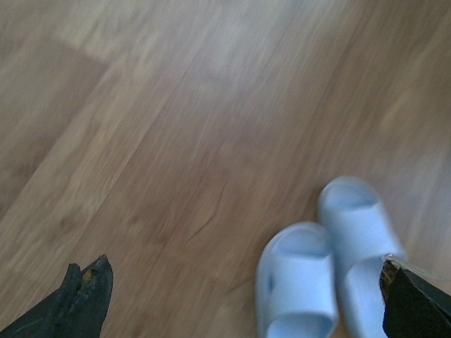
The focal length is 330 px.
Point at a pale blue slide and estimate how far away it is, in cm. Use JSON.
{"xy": [300, 303], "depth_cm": 38.1}
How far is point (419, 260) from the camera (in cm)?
47.1
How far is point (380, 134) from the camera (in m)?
0.513
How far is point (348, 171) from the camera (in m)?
0.491
